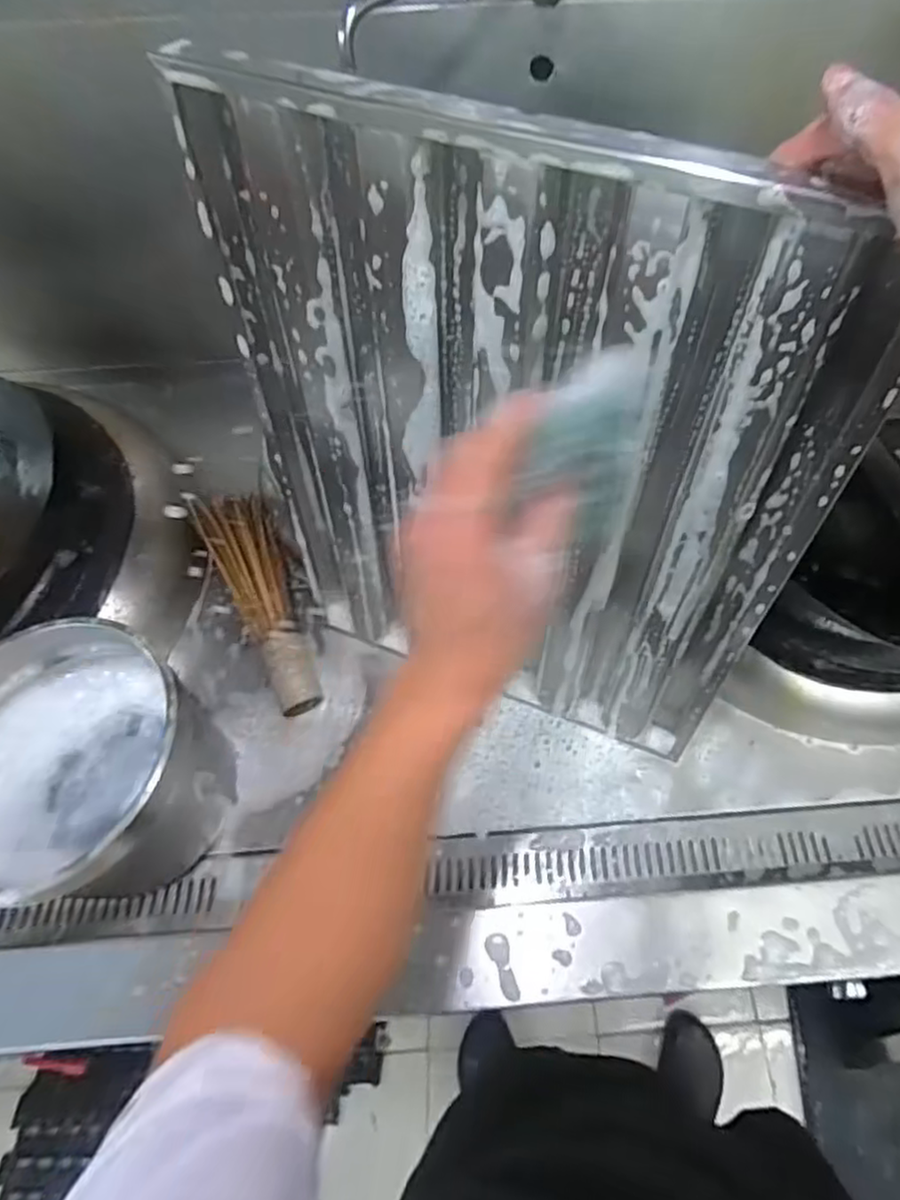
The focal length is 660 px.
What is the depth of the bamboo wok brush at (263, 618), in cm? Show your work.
Opposite edges: (217, 496), (317, 707)
True span across the line of sight ≈ 28.0 cm
Span in pixels = √((317 - 217)² + (707 - 496)²) = 233 px
Depth = focal length × true span / span in pixels = 660 × 28.0 / 233 = 79.3 cm
